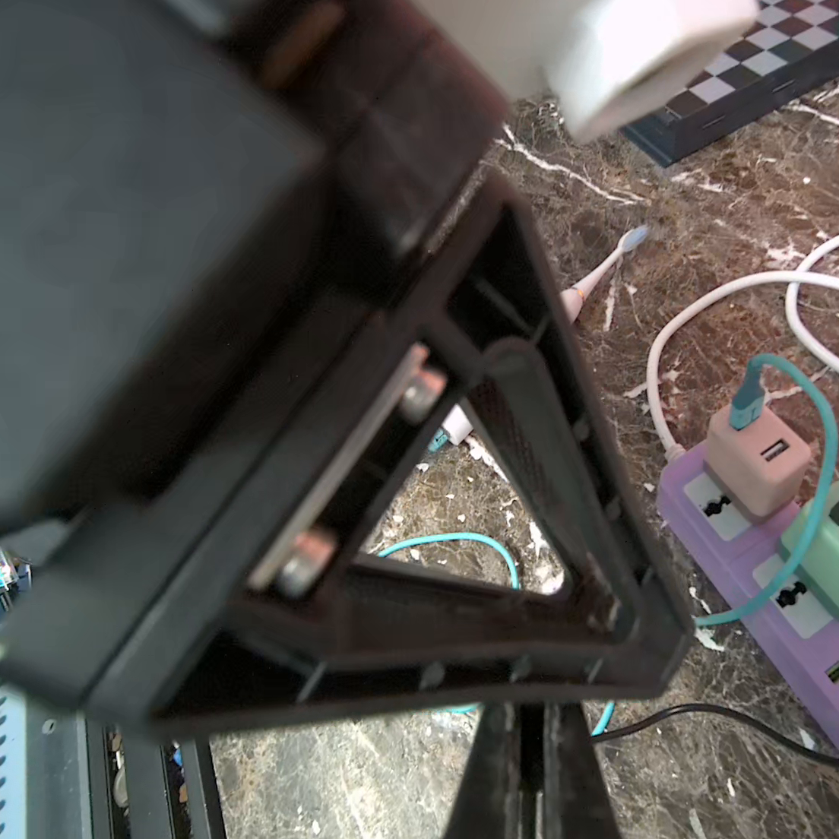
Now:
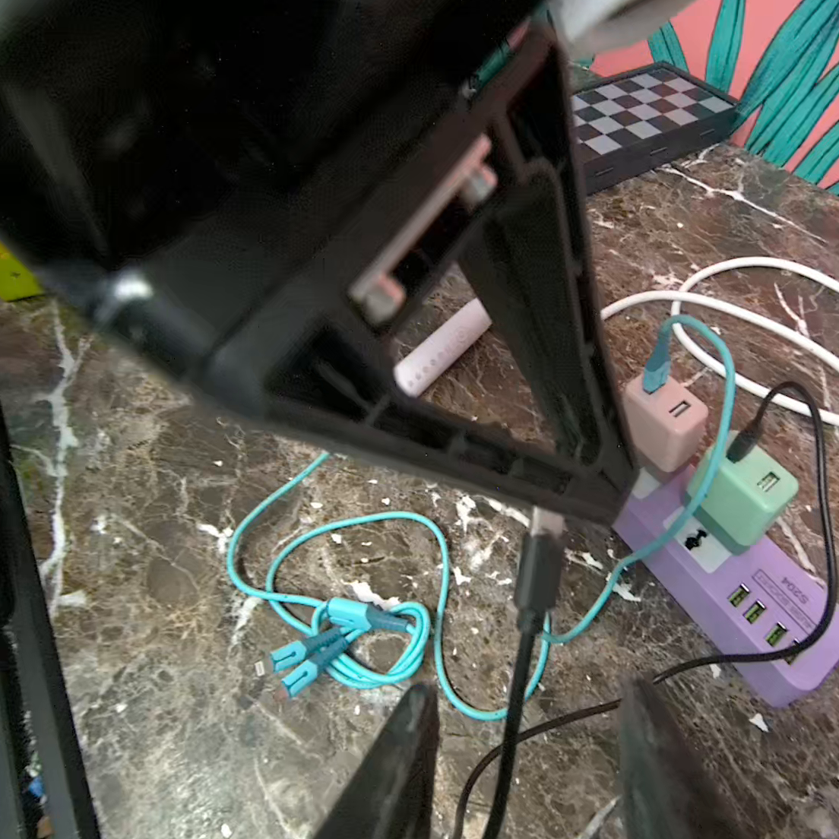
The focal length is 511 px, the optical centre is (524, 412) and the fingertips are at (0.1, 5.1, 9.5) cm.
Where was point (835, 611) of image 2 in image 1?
out of view
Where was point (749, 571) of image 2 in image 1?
out of view
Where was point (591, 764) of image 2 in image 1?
[656, 827]
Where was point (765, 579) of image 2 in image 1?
out of view
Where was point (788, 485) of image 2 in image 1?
out of view
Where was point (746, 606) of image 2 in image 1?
out of view
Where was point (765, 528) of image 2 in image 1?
out of view
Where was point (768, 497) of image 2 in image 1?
out of view
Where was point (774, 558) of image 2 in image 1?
out of view
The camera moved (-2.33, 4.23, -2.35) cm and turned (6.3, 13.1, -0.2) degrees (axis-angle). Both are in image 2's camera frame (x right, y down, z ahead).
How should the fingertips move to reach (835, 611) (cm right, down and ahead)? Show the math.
In image 1: out of view, so can't triangulate
Depth by eye ≈ 24.8 cm
Right of the camera ≈ 15.1 cm
Down from the camera ≈ 9.0 cm
From the fingertips = (right, down, depth) - fingertips = (15.1, 9.0, 24.8) - (0.1, 5.1, 9.5) = (15.0, 3.9, 15.3) cm
If I closed now, would that point be between the fingertips? no
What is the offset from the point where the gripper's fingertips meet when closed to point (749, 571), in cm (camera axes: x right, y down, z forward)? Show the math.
In image 1: out of view, so can't triangulate
Depth by eye ≈ 25.7 cm
Right of the camera ≈ 11.3 cm
Down from the camera ≈ 7.5 cm
From the fingertips = (right, down, depth) - fingertips = (11.3, 7.5, 25.7) - (0.1, 5.1, 9.5) = (11.2, 2.4, 16.2) cm
If I closed now, would that point be between the fingertips? no
